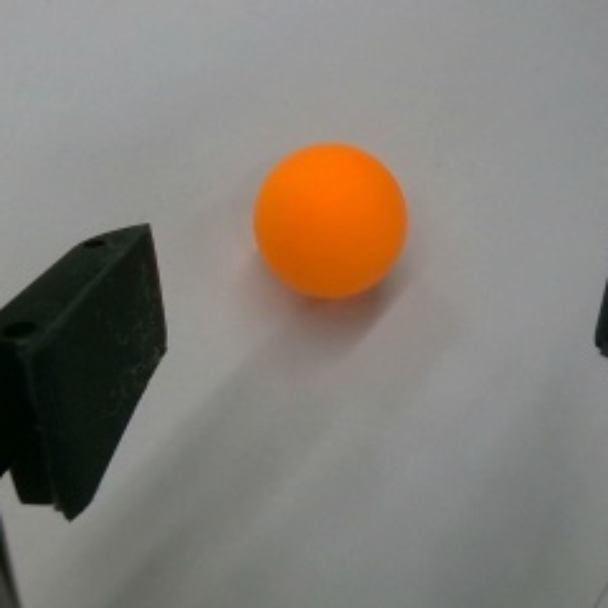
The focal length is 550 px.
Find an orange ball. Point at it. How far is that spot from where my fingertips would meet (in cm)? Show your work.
Where the fingertips would meet: at (370, 280), depth ≈ 10.8 cm
Orange ball: at (330, 209), depth ≈ 13.1 cm
Forward = object depth − fingertip depth = 13.1 − 10.8 = 2.3 cm
Right of the fingertips ≈ -0.9 cm
Down from the fingertips ≈ -1.8 cm
Total distance = √(forward² + right² + down²) = √(2.3² + (-0.9)² + (-1.8)²) = 3.1 cm
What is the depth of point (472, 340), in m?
0.16
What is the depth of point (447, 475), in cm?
14.1
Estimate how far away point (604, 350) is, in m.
0.10
